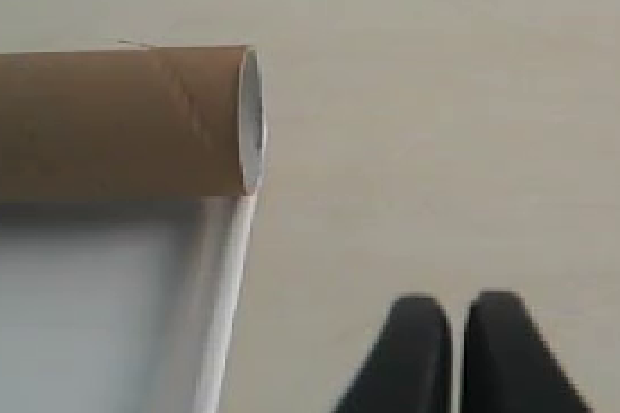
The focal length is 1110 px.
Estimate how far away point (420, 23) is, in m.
0.488
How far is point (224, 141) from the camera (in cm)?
35.1
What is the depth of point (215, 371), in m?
0.327
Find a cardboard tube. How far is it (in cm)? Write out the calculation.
Position in the image: (138, 122)
Endpoints: (3, 55), (8, 202)
Apparent span = sqrt((8 - 3)^2 + (202 - 55)^2) = 147 px
True span: about 4.7 cm
Depth = focal length * true span / apparent span = 1110 * 4.7 / 147 = 35.5 cm
